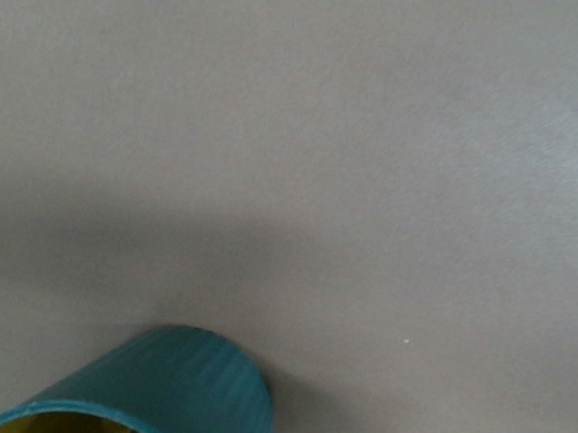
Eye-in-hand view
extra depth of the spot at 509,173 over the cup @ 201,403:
0.039 meters
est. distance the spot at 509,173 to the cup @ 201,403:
0.137 meters
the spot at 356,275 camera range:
0.217 meters
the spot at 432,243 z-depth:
0.213 meters
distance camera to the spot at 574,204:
0.206 meters
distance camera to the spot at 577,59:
0.205 meters
